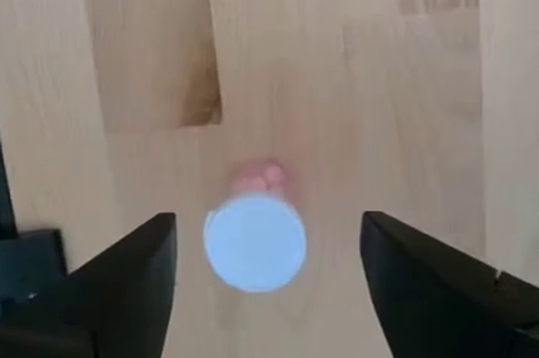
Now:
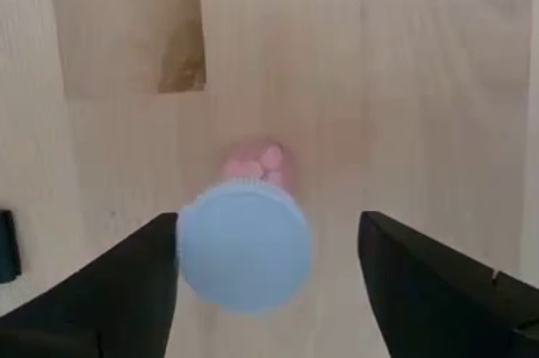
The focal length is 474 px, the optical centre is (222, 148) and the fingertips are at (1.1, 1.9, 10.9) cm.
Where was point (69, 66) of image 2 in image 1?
[106, 105]
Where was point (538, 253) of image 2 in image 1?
[503, 246]
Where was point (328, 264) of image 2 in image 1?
[325, 260]
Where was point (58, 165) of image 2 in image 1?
[100, 188]
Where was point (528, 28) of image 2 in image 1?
[478, 65]
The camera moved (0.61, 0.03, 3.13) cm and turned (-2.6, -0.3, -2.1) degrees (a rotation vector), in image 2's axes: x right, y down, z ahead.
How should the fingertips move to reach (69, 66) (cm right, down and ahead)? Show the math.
Match in image 1: (106, 105)
Lens distortion: small
With the camera's turn undone = (106, 105) rotated by (2.6, 0.3, 2.1) degrees = (110, 79)
Disparity in x = 110 - 69 = 41 px
Pixels from centre = 110 - 222 = -112 px
Depth = (focal length · move right - pixels from centre · move ahead) / disparity = (474 · 0.61 - (-112) · 3.13) / 41 = (289.14 - (-350.56)) / 41 = 639.7 / 41 = 15.6 cm
Right of the camera = (x - centre x) · depth / focal length = (69 - 222) · 15.6 / 474 = -5.0 cm
Down from the camera = (y - centre y) · depth / focal length = (66 - 148) · 15.6 / 474 = -2.7 cm
Offset = (right, down, depth) - fingertips = (-5.0, -2.7, 15.6) - (1.1, 1.9, 10.9) = (-6.1, -4.6, 4.7) cm
Between the fingers? no
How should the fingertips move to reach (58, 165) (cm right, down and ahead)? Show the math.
Match in image 1: (100, 188)
Lens distortion: small
With the camera's turn undone = (100, 188) rotated by (2.6, 0.3, 2.1) degrees = (102, 162)
Disparity in x = 102 - 58 = 44 px
Pixels from centre = 102 - 222 = -120 px
Depth = (focal length · move right - pixels from centre · move ahead) / disparity = (474 · 0.61 - (-120) · 3.13) / 44 = (289.14 - (-375.6)) / 44 = 664.74 / 44 = 15.1 cm
Right of the camera = (x - centre x) · depth / focal length = (58 - 222) · 15.1 / 474 = -5.2 cm
Down from the camera = (y - centre y) · depth / focal length = (165 - 148) · 15.1 / 474 = 0.5 cm
Offset = (right, down, depth) - fingertips = (-5.2, 0.5, 15.1) - (1.1, 1.9, 10.9) = (-6.3, -1.4, 4.2) cm
Between the fingers? no
